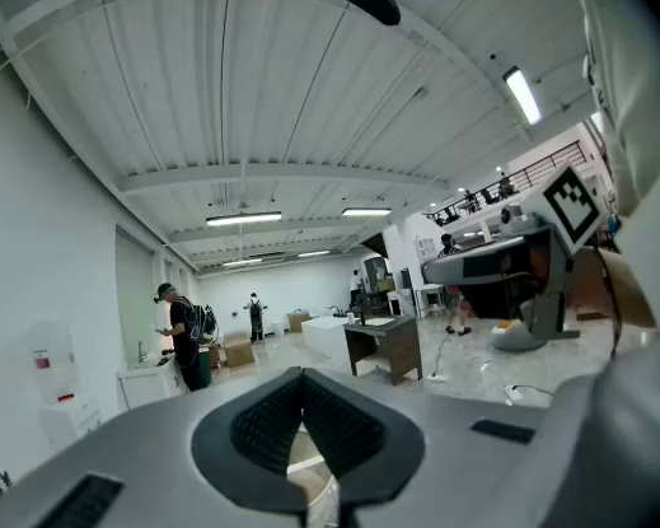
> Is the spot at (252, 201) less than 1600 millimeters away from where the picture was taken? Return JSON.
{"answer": false}
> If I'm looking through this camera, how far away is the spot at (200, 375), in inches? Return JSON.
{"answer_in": 73}
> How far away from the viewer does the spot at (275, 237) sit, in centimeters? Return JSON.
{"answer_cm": 515}
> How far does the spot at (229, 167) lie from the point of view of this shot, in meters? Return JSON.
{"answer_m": 2.01}
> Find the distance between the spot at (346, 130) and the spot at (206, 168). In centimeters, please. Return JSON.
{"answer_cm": 173}
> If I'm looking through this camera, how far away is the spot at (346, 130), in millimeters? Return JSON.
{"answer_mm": 2086}
